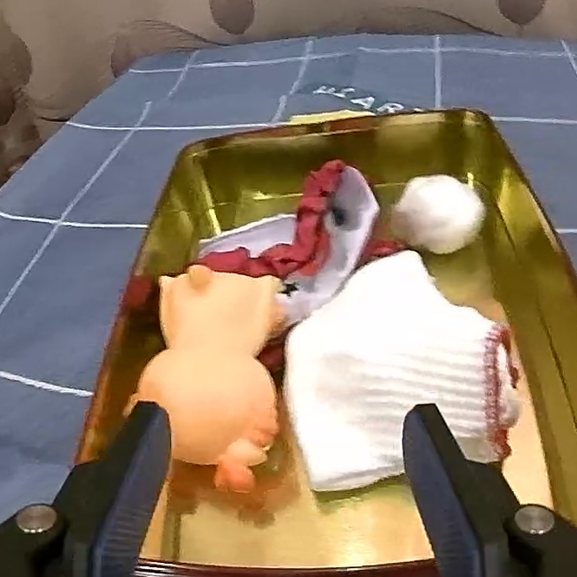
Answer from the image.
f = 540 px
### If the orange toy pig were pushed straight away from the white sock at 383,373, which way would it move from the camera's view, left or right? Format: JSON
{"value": "left"}

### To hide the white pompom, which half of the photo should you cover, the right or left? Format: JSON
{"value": "right"}

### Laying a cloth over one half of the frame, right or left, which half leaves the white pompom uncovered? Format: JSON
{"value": "left"}

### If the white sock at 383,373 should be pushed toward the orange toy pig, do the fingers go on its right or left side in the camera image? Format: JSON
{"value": "right"}

